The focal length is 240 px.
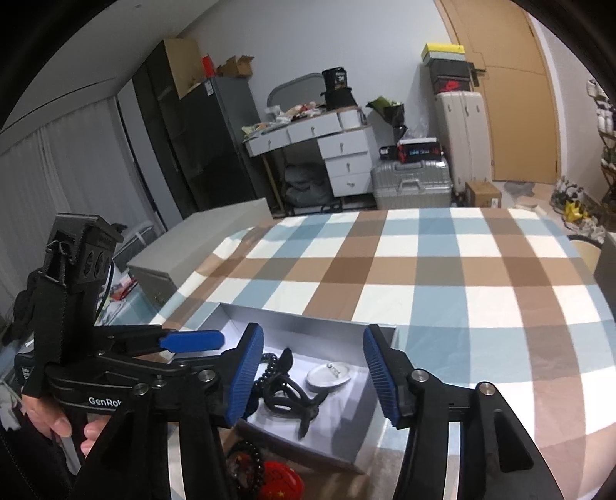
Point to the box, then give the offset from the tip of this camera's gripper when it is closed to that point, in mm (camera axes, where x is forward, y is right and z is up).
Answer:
[308,320], offset (58, -6, -6)

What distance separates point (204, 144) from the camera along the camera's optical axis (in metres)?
1.792

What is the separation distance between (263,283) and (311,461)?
0.893 feet

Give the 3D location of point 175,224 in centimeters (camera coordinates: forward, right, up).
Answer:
(270.0, -182.2, 56.9)

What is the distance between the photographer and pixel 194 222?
71.1cm

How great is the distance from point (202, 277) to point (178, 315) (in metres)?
0.112

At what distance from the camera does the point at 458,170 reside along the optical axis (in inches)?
47.04

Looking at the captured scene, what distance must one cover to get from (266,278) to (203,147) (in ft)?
6.774

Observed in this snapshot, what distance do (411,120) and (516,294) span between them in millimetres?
1865

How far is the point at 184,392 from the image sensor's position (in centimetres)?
6.2

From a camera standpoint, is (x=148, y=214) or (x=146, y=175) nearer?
(x=146, y=175)

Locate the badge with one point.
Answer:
(330, 377)

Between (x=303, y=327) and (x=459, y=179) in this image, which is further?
(x=459, y=179)

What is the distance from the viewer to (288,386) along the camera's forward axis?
160 millimetres

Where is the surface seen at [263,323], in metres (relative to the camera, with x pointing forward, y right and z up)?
(0.221, -0.049, -0.054)

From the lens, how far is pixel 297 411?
0.150 metres

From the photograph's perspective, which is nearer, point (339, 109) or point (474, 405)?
point (474, 405)

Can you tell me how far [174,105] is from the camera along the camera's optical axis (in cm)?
166.0

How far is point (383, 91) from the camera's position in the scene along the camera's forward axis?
1446 millimetres
